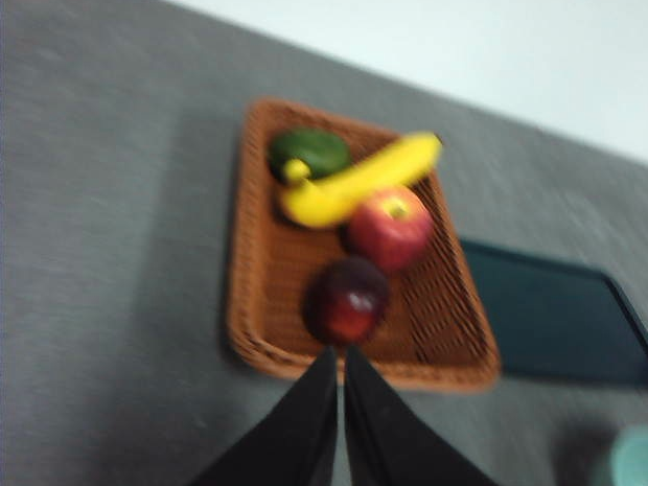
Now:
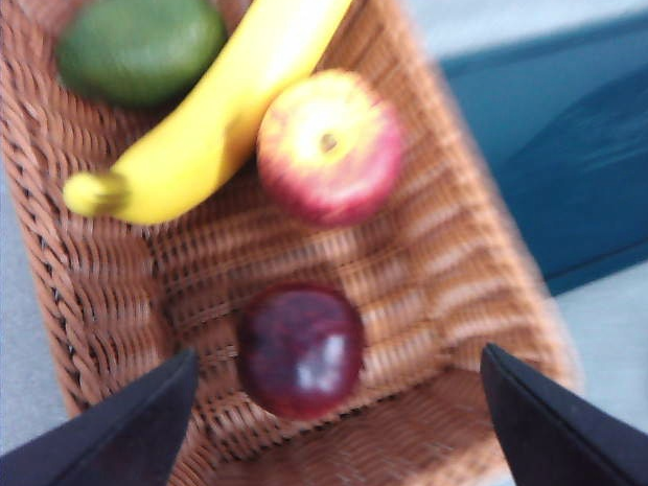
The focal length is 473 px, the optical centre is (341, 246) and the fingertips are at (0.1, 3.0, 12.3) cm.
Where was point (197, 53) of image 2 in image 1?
[335, 164]
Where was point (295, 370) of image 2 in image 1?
[349, 294]
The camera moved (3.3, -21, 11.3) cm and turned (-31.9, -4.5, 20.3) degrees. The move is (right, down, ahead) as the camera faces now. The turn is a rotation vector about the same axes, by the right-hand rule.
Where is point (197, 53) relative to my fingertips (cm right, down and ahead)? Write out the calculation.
Match in image 1: (335, 164)
Lens distortion: small
Without the rotation = (335, 164) rotated by (31.9, 4.5, -20.3) degrees = (282, -165)
Parallax in y = -165 - 53 = -218 px
Pixels from centre = -165 - 246 = -411 px
Depth = (focal length * move down - pixels from centre * move ahead) / parallax = (473 * (-21) - (-411) * 11.3) / (-218) = (-9933 - (-4644.3)) / (-218) = -5288.7 / (-218) = 24.3 cm
Right of the camera: about -7.3 cm
Down from the camera: about -9.8 cm
From the fingertips = (right, down, depth) - fingertips = (-7.3, -9.8, 24.3) - (0.1, 3.0, 12.3) = (-7.4, -12.8, 12.0) cm
Would the fingertips close on that exact spot? no
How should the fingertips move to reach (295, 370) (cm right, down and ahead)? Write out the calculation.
Match in image 1: (349, 294)
Lens distortion: small
Without the rotation = (349, 294) rotated by (31.9, 4.5, -20.3) degrees = (356, 6)
Parallax in y = 6 - 370 = -364 px
Pixels from centre = 6 - 246 = -240 px
Depth = (focal length * move down - pixels from centre * move ahead) / parallax = (473 * (-21) - (-240) * 11.3) / (-364) = (-9933 - (-2712)) / (-364) = -7221 / (-364) = 19.8 cm
Right of the camera = (x - centre x) * depth / focal length = (295 - 341) * 19.8 / 473 = -1.9 cm
Down from the camera = (y - centre y) * depth / focal length = (370 - 246) * 19.8 / 473 = 5.2 cm
From the fingertips = (right, down, depth) - fingertips = (-1.9, 5.2, 19.8) - (0.1, 3.0, 12.3) = (-2.0, 2.2, 7.5) cm
Would the fingertips close on that exact spot? no
